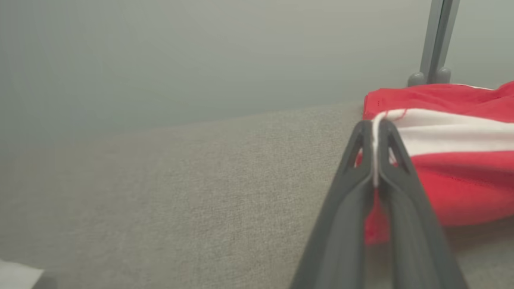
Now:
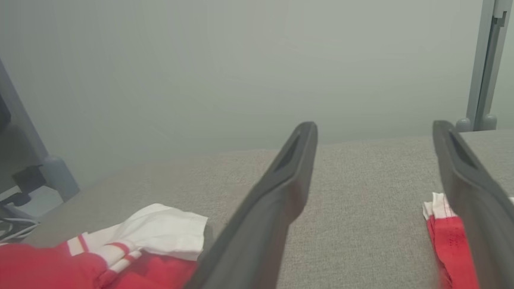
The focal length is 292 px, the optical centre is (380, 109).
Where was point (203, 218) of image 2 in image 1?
[35, 272]
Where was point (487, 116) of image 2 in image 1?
[441, 69]
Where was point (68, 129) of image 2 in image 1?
out of view
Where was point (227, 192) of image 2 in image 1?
[90, 211]
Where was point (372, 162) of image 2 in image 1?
[317, 142]
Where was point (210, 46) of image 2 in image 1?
out of view
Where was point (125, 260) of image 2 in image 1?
out of view
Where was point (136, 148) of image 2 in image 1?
out of view
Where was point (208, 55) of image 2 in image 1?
out of view
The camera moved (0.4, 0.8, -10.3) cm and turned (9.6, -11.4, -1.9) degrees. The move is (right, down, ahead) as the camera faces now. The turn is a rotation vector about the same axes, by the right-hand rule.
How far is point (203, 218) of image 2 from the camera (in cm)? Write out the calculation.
Same point in image 1: (35, 272)
Lens distortion: too large to triangulate
Estimated depth ~ 25.9 cm
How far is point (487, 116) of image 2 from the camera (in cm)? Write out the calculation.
Same point in image 1: (441, 69)
Lens distortion: small
Corrected for the turn = (441, 69) rotated by (-9.6, 11.4, 1.9) degrees = (505, 121)
Shift in x = 505 - 487 = 18 px
Pixels from centre = 505 - 380 = 125 px
Depth = (focal length * move right - pixels from centre * move ahead) / shift = (292 * 0.4 - 125 * (-10.3)) / 18 = (116.8 - (-1287.5)) / 18 = 1404.3 / 18 = 78.0 cm
